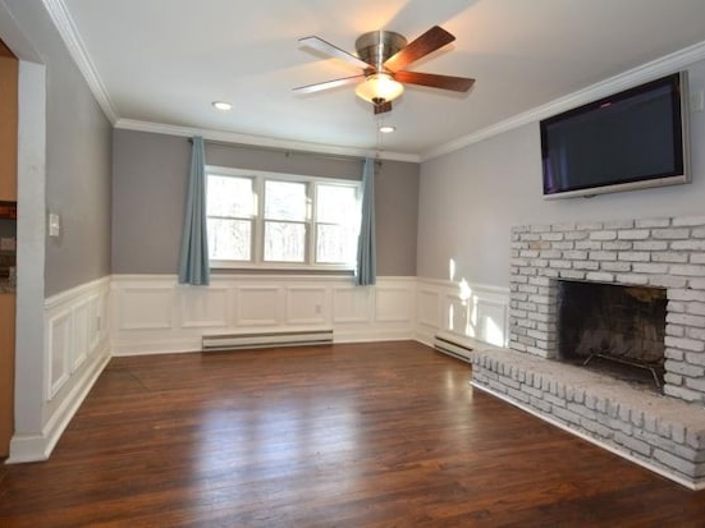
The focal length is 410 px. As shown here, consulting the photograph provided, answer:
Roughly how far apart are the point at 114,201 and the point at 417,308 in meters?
4.02

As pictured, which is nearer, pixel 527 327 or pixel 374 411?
pixel 374 411

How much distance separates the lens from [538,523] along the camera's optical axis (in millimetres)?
1907

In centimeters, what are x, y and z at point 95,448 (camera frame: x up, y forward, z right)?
(-110, 239, -154)

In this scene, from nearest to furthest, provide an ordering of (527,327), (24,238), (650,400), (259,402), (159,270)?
(24,238) → (650,400) → (259,402) → (527,327) → (159,270)

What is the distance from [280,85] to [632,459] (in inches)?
142

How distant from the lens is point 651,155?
9.42 ft

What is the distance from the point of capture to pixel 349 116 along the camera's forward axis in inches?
163

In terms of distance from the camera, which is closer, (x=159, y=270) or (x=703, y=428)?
(x=703, y=428)

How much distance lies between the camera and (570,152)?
342cm

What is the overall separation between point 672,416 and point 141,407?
3.52 m

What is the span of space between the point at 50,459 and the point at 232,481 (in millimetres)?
1080

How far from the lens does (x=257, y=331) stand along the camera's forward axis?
4973mm

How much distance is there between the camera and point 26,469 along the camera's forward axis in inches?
83.8

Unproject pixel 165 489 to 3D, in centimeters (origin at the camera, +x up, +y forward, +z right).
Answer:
(-113, 202, -94)

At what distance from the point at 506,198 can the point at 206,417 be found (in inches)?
137

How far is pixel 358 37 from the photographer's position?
8.50 feet

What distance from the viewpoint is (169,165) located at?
15.1ft

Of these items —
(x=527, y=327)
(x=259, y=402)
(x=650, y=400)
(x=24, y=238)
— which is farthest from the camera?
(x=527, y=327)

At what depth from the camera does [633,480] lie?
2.33 m

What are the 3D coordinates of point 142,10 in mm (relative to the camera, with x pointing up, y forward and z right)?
(1478, 2339, -1227)

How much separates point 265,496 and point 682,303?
9.22 feet
